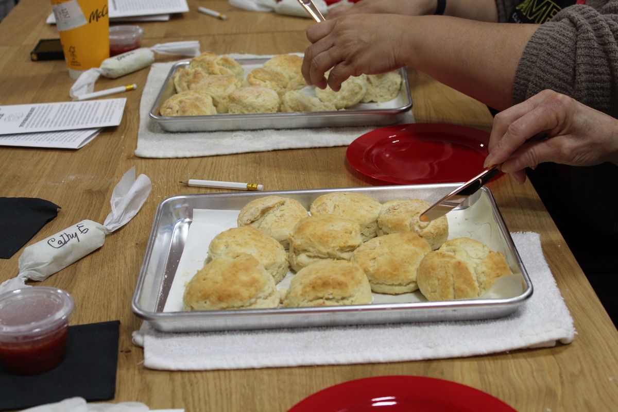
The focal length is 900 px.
- the baked biscuit located at column 460, row 270 observed depth: 770 millimeters.
- distance from camera to the white kitchen towel located at column 374, row 337: 747 millimeters.
- the red glossy plate located at column 420, row 154 rearward offset from the butter knife located at column 466, row 189: 188 millimeters.
- range to the aluminum sheet pan located at column 373, row 313: 741 millimeters.
- the golden brown biscuit located at column 230, row 286 distance from the butter knife located at column 466, row 189: 251 millimeters.
